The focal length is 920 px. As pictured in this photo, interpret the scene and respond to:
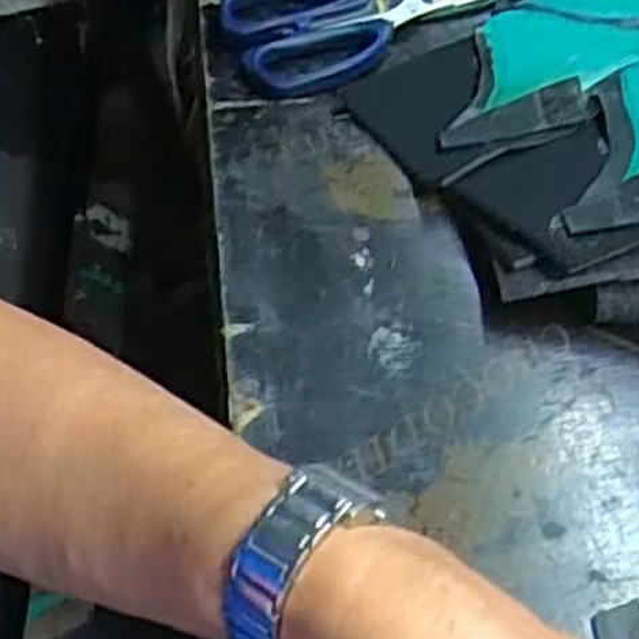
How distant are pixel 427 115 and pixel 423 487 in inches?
6.95

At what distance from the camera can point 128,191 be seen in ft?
4.136

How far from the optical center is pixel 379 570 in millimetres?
210

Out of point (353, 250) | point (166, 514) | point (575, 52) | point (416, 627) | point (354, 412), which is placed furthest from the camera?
point (575, 52)

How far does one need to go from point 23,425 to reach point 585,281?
210 mm

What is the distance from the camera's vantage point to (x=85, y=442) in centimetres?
25.4

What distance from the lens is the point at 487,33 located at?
45.2cm

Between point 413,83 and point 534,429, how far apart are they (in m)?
0.180

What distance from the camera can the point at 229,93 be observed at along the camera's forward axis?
1.427 ft

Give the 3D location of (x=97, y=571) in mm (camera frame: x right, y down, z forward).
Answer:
(-62, 70, 253)

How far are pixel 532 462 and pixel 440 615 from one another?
0.464ft

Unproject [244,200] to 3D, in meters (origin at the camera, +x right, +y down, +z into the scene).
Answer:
(-0.032, -0.051, 0.399)

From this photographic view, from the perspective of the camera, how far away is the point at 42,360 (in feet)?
0.885

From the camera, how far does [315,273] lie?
38.2cm

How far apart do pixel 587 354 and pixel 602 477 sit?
0.053 metres

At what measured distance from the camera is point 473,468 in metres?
0.332

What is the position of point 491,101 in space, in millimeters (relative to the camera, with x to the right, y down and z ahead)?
(77, -98, 423)

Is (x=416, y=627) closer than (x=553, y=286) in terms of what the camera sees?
Yes

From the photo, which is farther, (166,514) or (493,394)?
(493,394)

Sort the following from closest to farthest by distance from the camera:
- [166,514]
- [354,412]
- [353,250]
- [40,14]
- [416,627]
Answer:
[416,627] < [166,514] < [354,412] < [353,250] < [40,14]

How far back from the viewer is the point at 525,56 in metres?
0.432

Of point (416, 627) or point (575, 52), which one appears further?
point (575, 52)

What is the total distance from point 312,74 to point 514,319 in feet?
0.514
